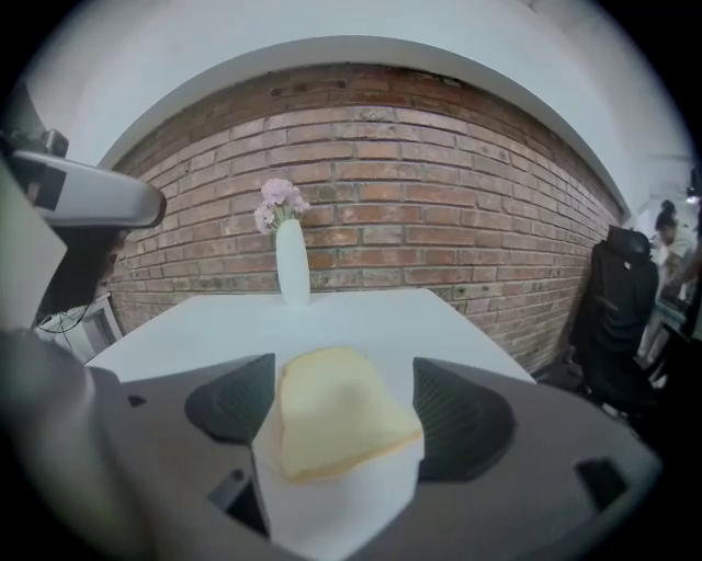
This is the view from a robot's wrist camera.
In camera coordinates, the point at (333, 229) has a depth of 42 cm.
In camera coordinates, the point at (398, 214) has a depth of 41 cm.
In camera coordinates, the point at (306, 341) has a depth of 28 cm.
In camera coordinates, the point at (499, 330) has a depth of 53 cm.
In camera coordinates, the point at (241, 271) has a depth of 45 cm.
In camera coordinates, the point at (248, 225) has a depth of 41 cm.
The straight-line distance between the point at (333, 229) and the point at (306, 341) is 28 cm.
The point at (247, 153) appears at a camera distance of 35 cm.
